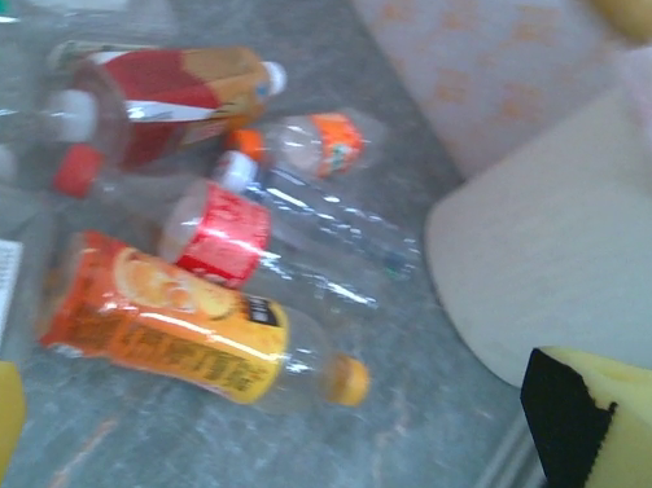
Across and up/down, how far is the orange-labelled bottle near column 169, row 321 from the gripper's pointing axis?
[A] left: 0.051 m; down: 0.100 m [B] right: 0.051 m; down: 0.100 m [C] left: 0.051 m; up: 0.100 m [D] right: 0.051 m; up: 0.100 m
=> A
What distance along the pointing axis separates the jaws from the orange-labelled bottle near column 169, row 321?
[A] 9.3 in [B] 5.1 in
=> B
